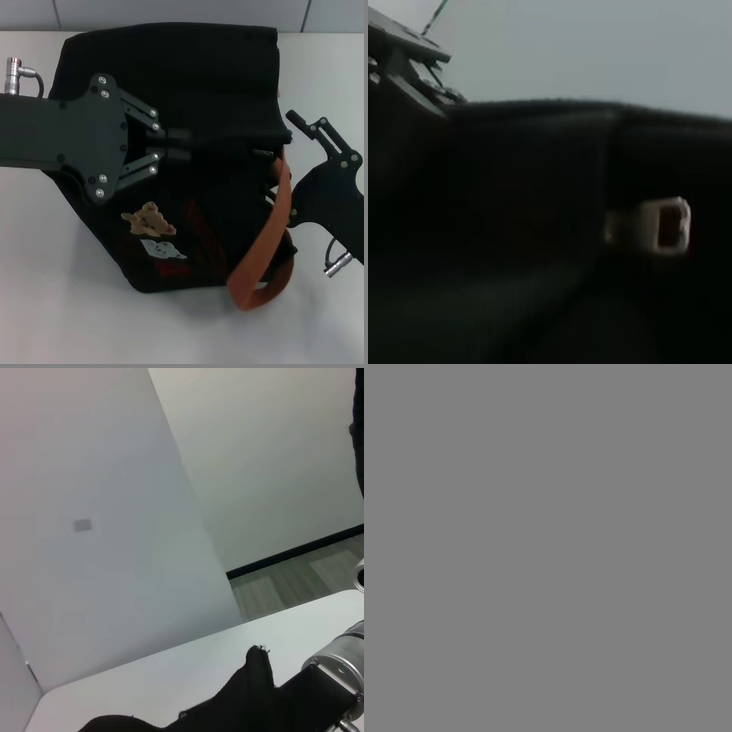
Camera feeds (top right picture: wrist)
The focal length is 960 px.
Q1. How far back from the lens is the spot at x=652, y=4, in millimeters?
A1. about 843 millimeters

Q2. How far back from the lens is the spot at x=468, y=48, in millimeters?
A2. about 899 millimeters

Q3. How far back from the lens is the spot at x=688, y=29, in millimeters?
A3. about 813 millimeters

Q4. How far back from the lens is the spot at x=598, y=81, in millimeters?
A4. about 818 millimeters

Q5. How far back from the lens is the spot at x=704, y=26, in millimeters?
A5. about 809 millimeters

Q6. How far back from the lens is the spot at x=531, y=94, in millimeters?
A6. about 839 millimeters

